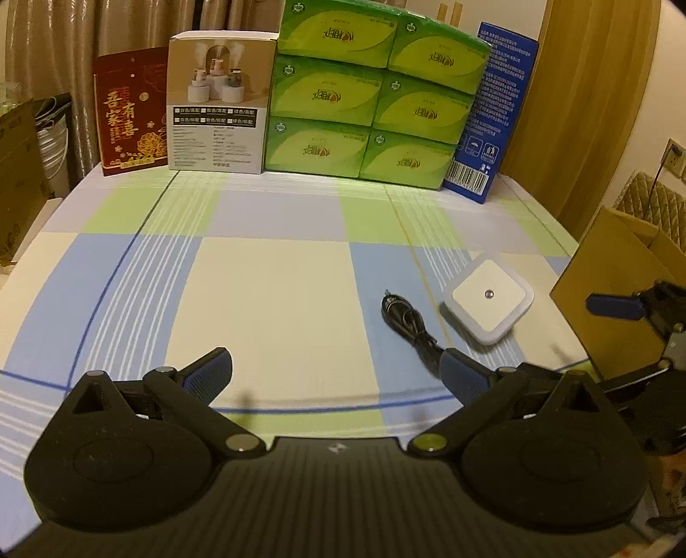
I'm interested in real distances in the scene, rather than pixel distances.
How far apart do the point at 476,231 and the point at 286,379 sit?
1.044 feet

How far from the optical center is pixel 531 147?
1.884ft

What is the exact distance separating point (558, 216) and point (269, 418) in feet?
3.001

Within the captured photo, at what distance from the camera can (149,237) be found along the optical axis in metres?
0.271

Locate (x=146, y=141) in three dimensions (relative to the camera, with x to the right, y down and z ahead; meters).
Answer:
(-0.248, -0.170, 0.338)

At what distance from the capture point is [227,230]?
30.0 cm

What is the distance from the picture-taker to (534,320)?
283mm

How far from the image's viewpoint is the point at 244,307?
235 mm

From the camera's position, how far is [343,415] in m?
0.186

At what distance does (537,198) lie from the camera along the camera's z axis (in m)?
0.677

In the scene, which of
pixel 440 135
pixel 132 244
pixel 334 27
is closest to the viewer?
pixel 132 244

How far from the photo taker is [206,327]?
21.5 centimetres

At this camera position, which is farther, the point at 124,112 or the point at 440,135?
the point at 440,135

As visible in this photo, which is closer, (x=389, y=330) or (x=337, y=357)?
(x=337, y=357)

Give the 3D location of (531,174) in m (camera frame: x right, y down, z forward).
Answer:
(0.454, -0.230, 0.625)

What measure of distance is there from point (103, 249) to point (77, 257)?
0.029m

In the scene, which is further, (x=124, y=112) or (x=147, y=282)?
(x=124, y=112)

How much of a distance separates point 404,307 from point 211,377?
168mm

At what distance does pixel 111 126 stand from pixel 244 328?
319mm

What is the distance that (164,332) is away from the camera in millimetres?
203

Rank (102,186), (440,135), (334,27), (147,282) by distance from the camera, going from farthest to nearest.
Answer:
(440,135) → (102,186) → (334,27) → (147,282)

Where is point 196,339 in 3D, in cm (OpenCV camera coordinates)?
(-9.8, 4.7, 20.5)
